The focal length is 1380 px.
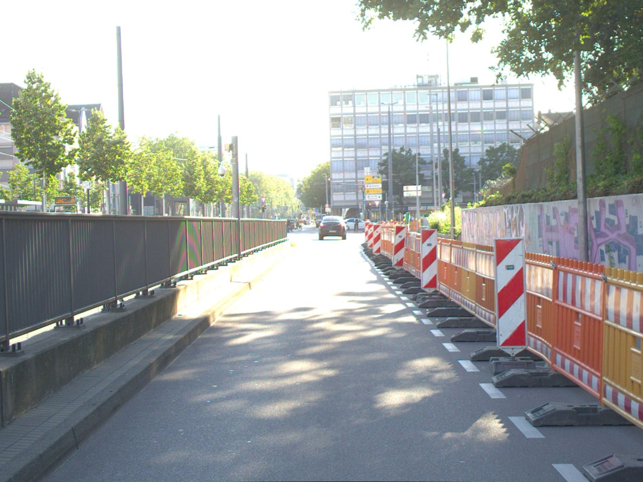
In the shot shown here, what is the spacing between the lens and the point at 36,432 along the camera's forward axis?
8.71 metres

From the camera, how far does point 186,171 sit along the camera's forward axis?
73.7 metres

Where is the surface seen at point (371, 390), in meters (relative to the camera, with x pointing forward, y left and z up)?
(12.00, -0.43, -1.29)

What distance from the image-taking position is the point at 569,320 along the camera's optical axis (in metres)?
11.9

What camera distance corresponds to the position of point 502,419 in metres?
10.2

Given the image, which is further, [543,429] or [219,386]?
[219,386]

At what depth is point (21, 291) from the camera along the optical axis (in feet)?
32.8

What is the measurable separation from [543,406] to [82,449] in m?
3.89

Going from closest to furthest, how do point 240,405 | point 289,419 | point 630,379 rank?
point 630,379, point 289,419, point 240,405

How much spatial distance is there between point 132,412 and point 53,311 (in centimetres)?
108

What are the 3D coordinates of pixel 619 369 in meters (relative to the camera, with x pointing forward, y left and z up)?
(9.57, -2.08, -0.89)

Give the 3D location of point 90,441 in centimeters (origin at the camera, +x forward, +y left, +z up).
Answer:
(906, 152, -131)

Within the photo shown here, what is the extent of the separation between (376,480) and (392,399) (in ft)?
11.3

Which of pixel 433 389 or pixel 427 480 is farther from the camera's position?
pixel 433 389

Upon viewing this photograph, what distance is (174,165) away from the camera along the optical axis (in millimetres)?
73742

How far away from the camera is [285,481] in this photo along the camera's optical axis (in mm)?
7901

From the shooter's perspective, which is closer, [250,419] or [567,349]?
[250,419]

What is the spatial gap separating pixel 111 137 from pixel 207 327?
1452 inches

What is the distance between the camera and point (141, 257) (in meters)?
15.9

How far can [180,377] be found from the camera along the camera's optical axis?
13.0 m

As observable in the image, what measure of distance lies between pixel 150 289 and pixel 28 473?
902 cm

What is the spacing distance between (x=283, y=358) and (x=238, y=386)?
2.42 meters

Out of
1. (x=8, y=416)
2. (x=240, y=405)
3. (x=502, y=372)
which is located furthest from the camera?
(x=502, y=372)
